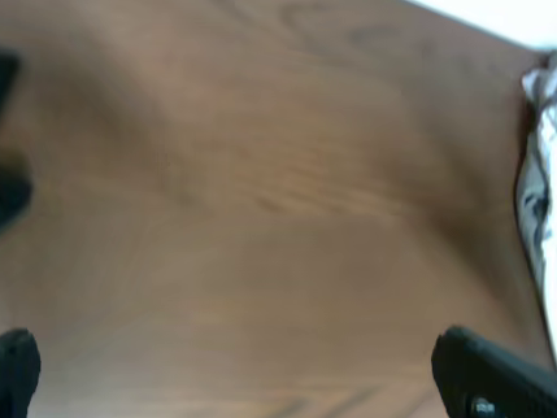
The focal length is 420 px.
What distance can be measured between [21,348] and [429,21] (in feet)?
2.374

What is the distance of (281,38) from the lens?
498 millimetres

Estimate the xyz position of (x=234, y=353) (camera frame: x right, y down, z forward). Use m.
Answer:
(-0.040, 0.128, 0.374)

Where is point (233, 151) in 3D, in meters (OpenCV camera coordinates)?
(-0.047, -0.059, 0.424)

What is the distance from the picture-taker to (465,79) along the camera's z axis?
675 millimetres

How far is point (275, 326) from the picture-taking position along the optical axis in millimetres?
402

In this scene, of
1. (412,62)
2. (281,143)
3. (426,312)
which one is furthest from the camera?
(412,62)

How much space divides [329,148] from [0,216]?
341 mm

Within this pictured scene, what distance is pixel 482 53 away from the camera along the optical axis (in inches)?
28.34

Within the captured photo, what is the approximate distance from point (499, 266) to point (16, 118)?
599 millimetres

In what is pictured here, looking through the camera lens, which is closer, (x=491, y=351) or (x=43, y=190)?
(x=491, y=351)

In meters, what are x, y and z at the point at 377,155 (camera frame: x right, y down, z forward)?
(0.119, -0.066, 0.531)

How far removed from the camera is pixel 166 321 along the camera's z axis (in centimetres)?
34.9

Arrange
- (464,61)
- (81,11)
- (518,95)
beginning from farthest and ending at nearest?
1. (518,95)
2. (464,61)
3. (81,11)

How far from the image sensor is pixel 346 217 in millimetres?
479

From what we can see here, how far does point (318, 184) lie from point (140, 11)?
25.9 cm

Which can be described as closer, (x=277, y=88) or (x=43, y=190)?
(x=43, y=190)

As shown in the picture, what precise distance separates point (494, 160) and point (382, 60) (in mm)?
233

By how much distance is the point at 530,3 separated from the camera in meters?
0.706

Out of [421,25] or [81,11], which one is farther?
[421,25]

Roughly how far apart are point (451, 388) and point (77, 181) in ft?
1.067

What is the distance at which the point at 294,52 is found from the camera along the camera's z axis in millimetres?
503

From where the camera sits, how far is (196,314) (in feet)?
1.195
